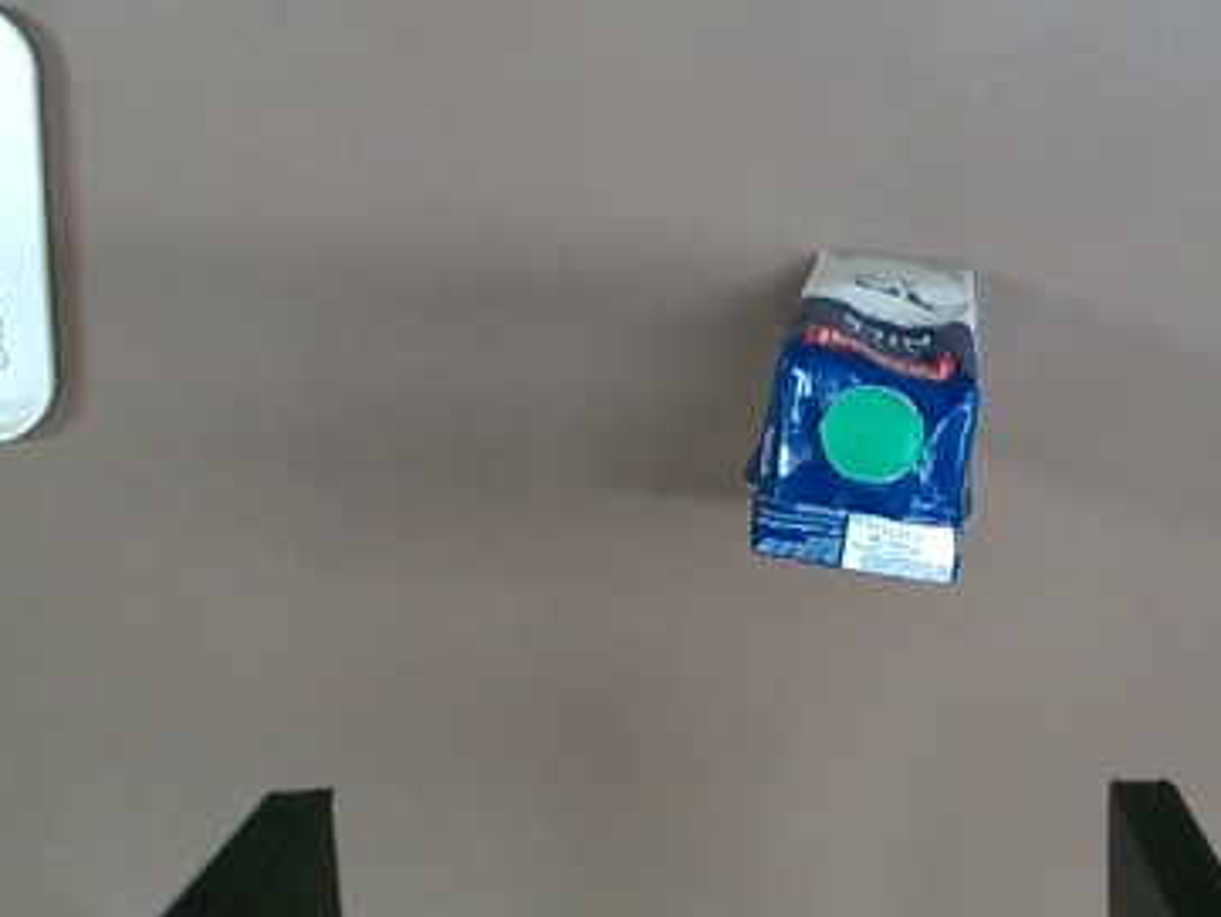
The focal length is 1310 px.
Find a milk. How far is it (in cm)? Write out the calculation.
Location: (867, 444)
Opposite edges: (773, 395), (973, 433)
Apparent size = √((973 - 773)² + (433 - 395)²) = 204 px
True size ≈ 7.0 cm
Distance = focal length × true size / apparent size = 1310 × 7.0 / 204 = 45.0 cm
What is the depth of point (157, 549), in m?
0.686
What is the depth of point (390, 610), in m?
0.685
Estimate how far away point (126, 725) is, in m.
0.708
